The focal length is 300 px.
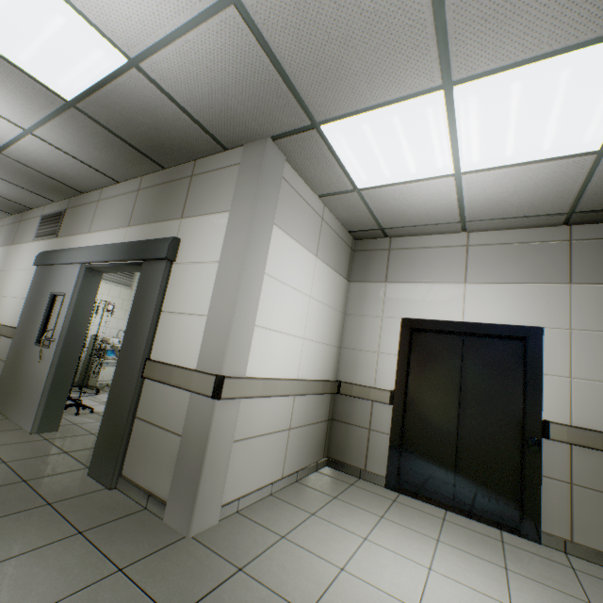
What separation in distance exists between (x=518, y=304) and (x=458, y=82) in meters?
2.54

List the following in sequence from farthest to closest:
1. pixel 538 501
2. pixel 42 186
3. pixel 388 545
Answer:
1. pixel 42 186
2. pixel 538 501
3. pixel 388 545

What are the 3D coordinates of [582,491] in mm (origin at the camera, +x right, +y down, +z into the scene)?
(2664, 1798, 2855)

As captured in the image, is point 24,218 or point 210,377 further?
point 24,218

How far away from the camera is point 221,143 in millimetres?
2963

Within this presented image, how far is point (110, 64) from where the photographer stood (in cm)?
225

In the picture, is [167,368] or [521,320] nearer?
[167,368]

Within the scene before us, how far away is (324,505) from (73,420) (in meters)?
3.74

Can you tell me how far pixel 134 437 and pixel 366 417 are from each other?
2707mm

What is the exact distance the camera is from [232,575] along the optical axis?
1881 mm

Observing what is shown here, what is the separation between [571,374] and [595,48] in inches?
111

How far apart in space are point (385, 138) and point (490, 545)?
3.72m

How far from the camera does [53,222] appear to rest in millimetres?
4973

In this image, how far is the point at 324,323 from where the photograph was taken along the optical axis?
3930 mm

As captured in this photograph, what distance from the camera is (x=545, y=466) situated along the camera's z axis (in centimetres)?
302

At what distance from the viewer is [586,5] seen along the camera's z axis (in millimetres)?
1485

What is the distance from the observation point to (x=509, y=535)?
9.73 feet

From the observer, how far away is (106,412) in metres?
2.91

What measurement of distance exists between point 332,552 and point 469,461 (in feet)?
6.73

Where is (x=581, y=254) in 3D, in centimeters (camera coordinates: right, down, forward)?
(304, -51, 327)

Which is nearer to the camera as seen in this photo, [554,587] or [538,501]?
[554,587]

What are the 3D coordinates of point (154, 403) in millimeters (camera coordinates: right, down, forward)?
(-1317, 919, 2711)

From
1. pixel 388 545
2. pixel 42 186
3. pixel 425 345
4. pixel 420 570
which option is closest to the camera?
pixel 420 570
